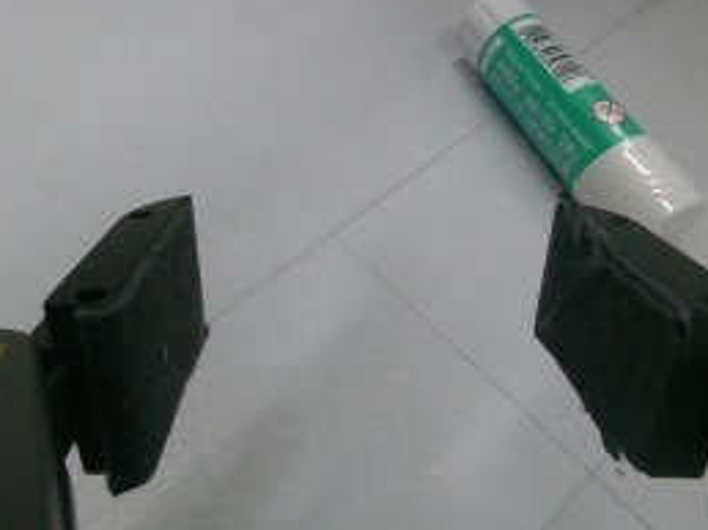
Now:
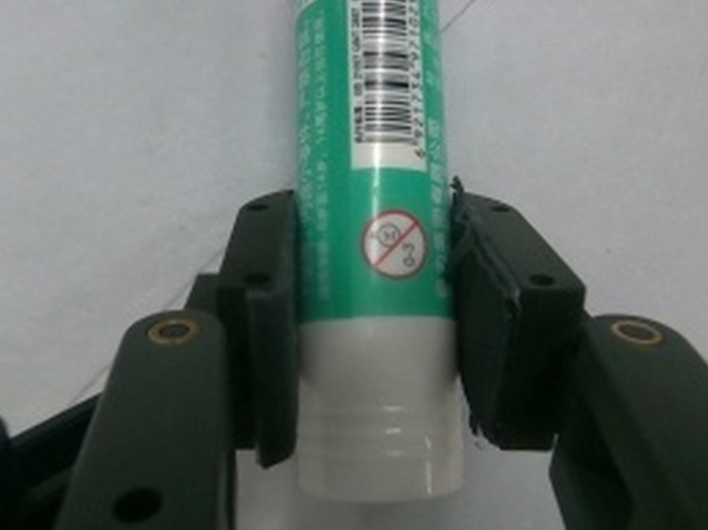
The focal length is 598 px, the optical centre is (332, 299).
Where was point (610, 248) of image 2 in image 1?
[686, 158]
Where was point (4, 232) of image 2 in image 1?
[350, 120]
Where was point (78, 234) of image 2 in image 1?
[389, 125]
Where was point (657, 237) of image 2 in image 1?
out of view
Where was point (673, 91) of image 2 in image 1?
out of view
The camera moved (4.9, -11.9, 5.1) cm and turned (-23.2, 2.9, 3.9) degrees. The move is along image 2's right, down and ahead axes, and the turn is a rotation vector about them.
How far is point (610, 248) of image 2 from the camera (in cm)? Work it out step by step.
In image 1: (686, 158)
Lens distortion: small
Corrected for the turn = (686, 158) rotated by (23.2, -2.9, -3.9) degrees = (695, -163)
Shift in y = -163 - 248 = -411 px
Pixels from centre = -163 - 299 = -462 px
Depth = (focal length · move down - pixels from centre · move ahead) / shift = (598 · (-11.9) - (-462) · 5.1) / (-411) = (-7116.2 - (-2356.2)) / (-411) = -4760 / (-411) = 11.6 cm
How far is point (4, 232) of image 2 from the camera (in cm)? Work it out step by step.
In image 1: (350, 120)
Lens distortion: small
Corrected for the turn = (350, 120) rotated by (23.2, -2.9, -3.9) degrees = (295, -200)
Shift in y = -200 - 232 = -432 px
Pixels from centre = -200 - 299 = -499 px
Depth = (focal length · move down - pixels from centre · move ahead) / shift = (598 · (-11.9) - (-499) · 5.1) / (-432) = (-7116.2 - (-2544.9)) / (-432) = -4571.3 / (-432) = 10.6 cm
